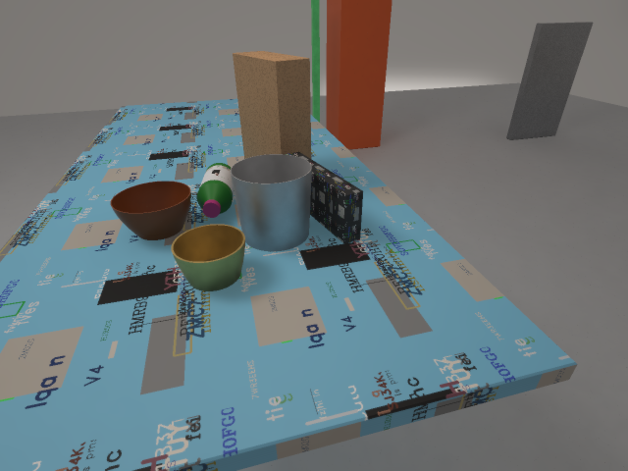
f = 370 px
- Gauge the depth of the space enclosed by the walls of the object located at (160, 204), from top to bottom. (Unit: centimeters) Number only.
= 6.3
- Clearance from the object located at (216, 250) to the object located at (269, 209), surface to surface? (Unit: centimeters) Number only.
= 3.1
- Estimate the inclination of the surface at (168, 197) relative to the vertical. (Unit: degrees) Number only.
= 21
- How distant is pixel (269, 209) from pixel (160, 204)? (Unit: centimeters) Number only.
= 26.2
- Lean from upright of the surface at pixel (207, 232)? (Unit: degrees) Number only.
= 8
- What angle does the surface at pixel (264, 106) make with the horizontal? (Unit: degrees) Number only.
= 90
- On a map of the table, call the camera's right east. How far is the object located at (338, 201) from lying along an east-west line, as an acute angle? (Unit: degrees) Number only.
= 61
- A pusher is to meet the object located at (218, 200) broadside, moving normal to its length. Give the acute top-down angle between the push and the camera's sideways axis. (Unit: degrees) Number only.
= 6
